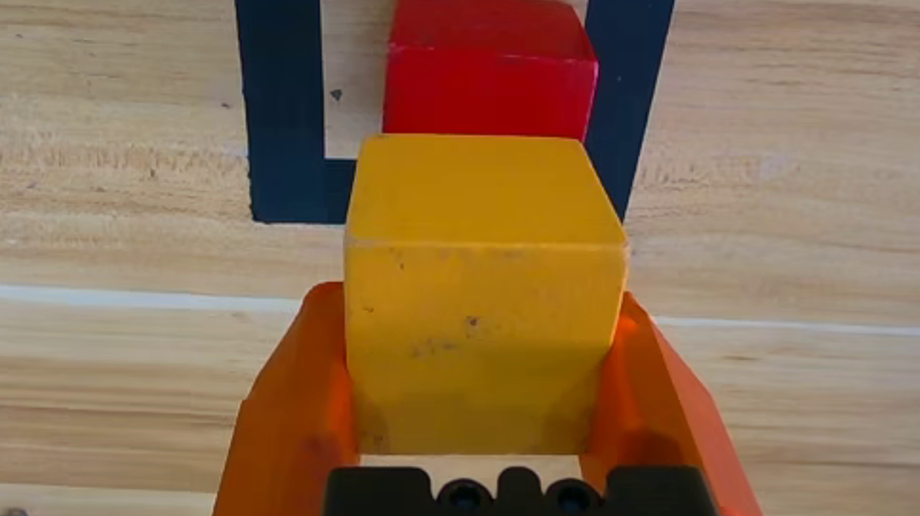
1. Is the small solid yellow cube at (482, 288) too wide to fit between the fingers when they open to 2.8 centimetres?
yes
2. i want the small solid yellow cube at (482, 288) where the small matte red cube at (494, 84) is. how far left/right, up/down and forward/back in camera terms? [cm]
0.4 centimetres to the right, then 3.7 centimetres up, then 3.1 centimetres forward
